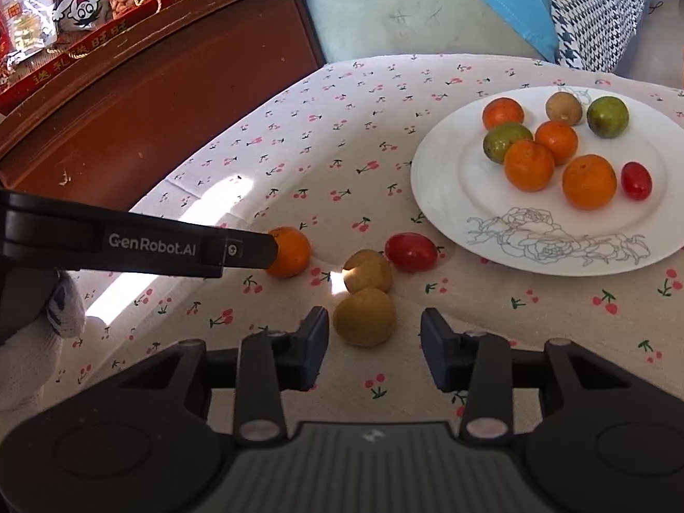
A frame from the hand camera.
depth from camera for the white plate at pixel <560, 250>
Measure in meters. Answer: It's 0.177 m away.
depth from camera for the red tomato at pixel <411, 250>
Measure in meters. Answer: It's 0.204 m away.
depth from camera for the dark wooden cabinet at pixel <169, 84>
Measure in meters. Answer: It's 0.373 m away.
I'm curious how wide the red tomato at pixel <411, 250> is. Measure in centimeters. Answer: It measures about 2.9 cm.
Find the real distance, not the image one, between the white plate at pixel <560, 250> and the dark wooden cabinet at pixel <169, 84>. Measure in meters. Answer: I get 0.414 m.
